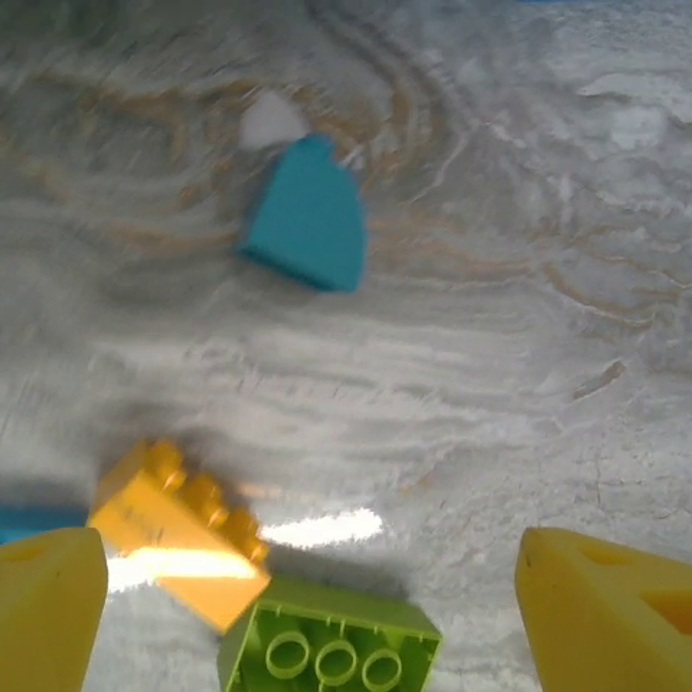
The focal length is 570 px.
Moving the orange brick at <178, 526> only sideways to close the gap with the upside-down green brick at <332, 642>, does it go right or left?
1: left 2: right
2
Of the upside-down green brick at <332, 642> and the orange brick at <178, 526>, how many sit further left in the photo than the orange brick at <178, 526>: one or none?
1: none 2: one
1
